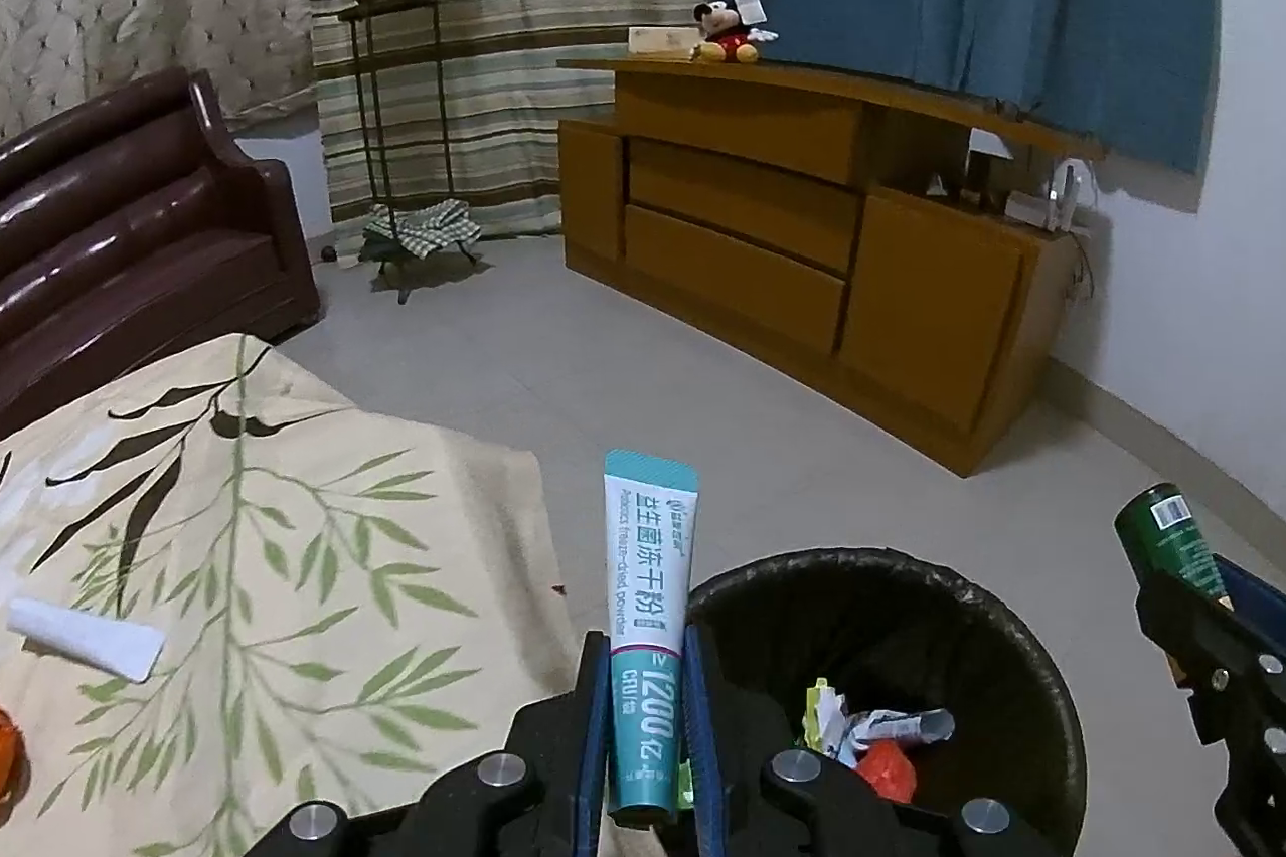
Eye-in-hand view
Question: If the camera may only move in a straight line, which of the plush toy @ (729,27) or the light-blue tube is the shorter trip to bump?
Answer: The light-blue tube

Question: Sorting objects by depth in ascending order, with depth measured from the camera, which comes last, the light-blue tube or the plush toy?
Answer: The plush toy

